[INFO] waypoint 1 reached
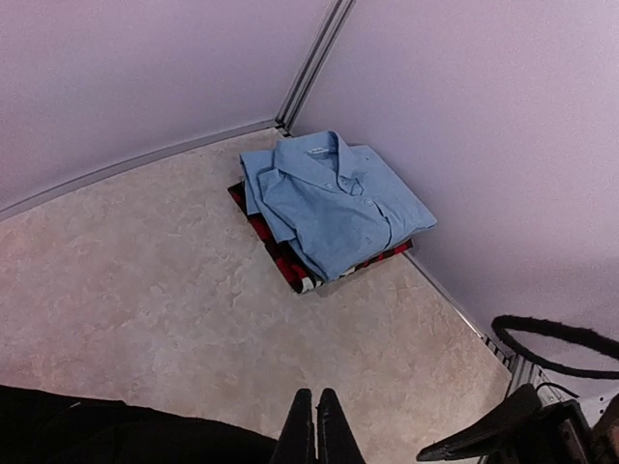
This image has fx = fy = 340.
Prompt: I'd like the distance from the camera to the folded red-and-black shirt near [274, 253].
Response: around 0.492 m

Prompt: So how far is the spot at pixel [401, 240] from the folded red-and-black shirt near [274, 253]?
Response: around 0.202 m

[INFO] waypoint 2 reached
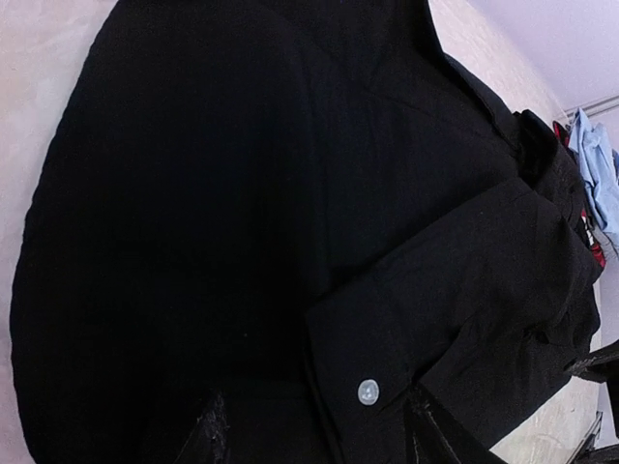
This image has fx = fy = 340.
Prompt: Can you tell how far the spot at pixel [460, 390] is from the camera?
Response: around 0.192 m

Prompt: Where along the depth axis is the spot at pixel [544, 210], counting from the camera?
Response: around 0.257 m

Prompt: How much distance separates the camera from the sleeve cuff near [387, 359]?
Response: around 0.151 m

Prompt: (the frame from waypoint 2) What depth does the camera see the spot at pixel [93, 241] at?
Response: around 0.099 m

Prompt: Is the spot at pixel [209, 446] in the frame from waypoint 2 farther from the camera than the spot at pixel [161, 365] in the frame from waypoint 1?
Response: no

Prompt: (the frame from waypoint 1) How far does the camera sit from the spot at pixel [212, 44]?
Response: around 0.450 m

